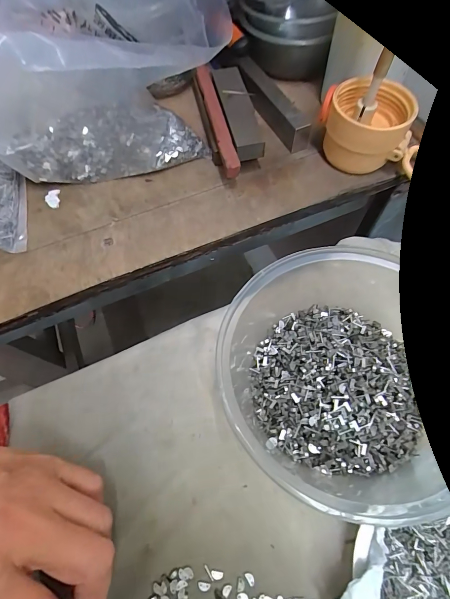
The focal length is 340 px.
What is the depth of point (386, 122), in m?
0.250
